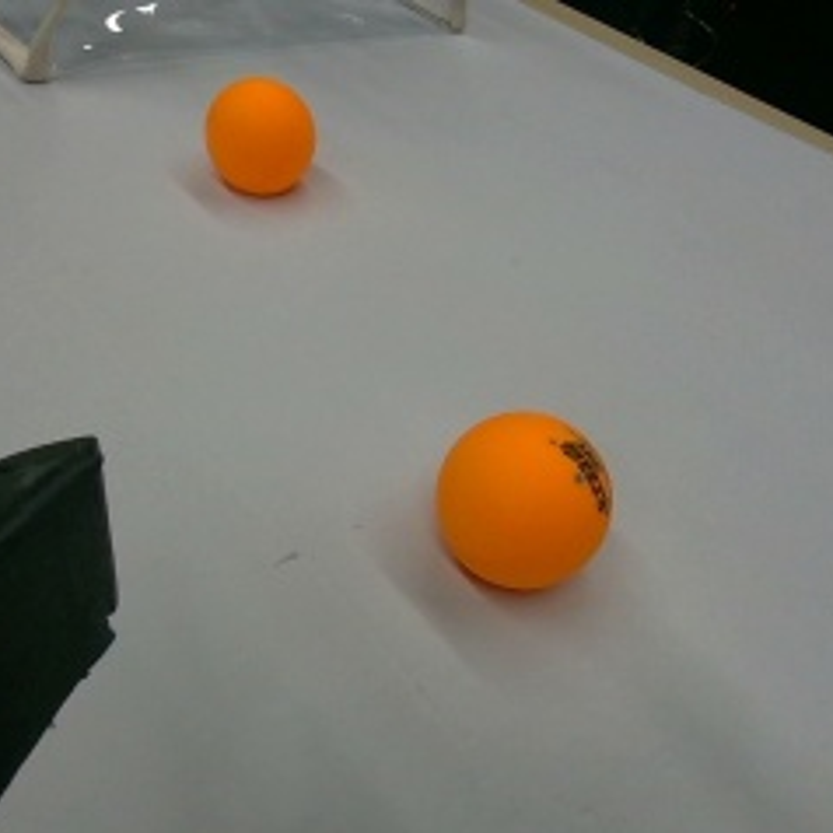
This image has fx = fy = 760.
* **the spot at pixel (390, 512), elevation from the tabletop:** 0 inches
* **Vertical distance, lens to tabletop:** 6 inches
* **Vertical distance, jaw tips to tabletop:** 3 inches
